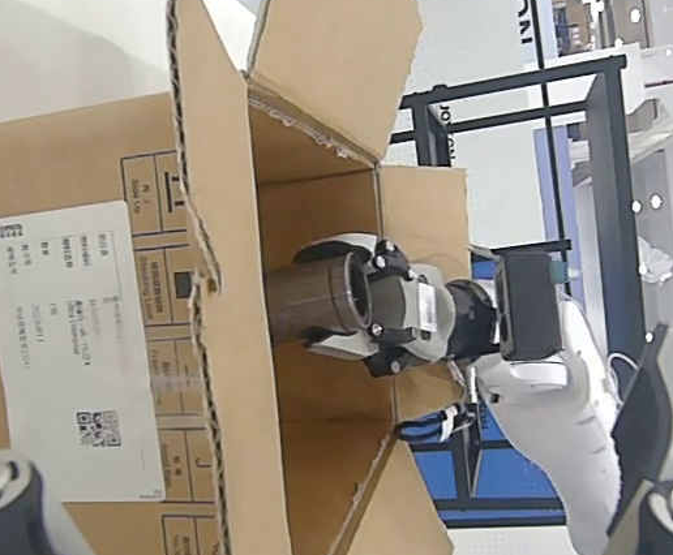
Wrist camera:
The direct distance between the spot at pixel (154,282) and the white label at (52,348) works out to 5.8 cm.
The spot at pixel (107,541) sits 26.9 cm from the camera.
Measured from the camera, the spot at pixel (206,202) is 13.5 cm away.
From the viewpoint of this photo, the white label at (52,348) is 27.0 cm away.
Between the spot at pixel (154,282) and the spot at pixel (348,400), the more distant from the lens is the spot at pixel (348,400).
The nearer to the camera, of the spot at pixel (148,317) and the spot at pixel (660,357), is the spot at pixel (660,357).
